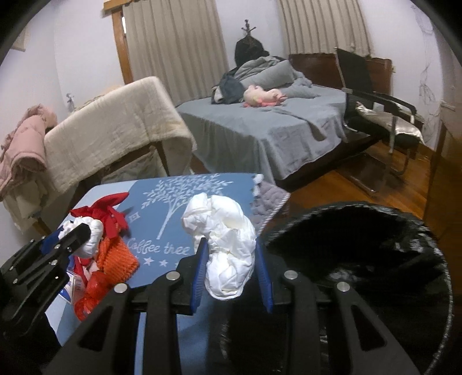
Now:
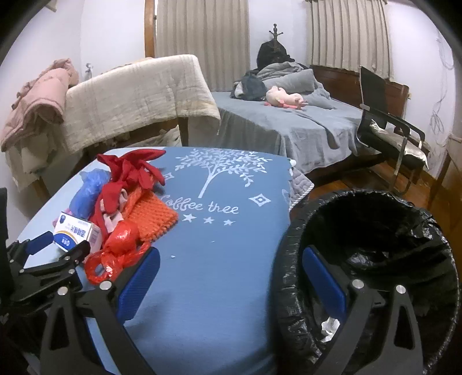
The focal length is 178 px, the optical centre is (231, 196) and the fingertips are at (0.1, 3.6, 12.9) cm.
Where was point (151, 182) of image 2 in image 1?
[116, 229]
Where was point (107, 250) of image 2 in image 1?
[88, 296]
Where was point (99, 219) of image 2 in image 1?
[79, 270]
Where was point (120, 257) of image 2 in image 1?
[98, 300]
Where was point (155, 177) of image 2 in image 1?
[119, 224]
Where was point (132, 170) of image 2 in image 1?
[101, 219]
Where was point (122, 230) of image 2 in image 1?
[94, 281]
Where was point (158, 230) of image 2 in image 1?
[124, 275]
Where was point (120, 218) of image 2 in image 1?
[95, 267]
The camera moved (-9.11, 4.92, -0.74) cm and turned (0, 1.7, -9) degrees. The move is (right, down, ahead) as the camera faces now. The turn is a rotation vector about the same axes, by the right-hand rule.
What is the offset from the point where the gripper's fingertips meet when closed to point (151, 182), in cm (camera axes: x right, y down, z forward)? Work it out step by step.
Same point in image 1: (116, 229)
Lens distortion: too large to triangulate
Depth by eye ~ 26.8 cm
Right of the camera ~ -13.0 cm
Down from the camera ~ -2.4 cm
Offset = (right, down, depth) - fingertips = (-13.0, -2.4, 26.8) - (0.1, 3.6, 12.9) = (-13.1, -6.0, 13.9) cm
Is that point where the fingertips would close? no
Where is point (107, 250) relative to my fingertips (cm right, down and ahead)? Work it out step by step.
Same point in image 1: (88, 296)
Lens distortion: too large to triangulate
Depth by eye ~ 16.8 cm
Right of the camera ~ -14.8 cm
Down from the camera ~ 6.4 cm
Offset = (right, down, depth) - fingertips = (-14.8, 6.4, 16.8) - (0.1, 3.6, 12.9) = (-14.9, 2.8, 3.9) cm
Is that point where the fingertips would close? no
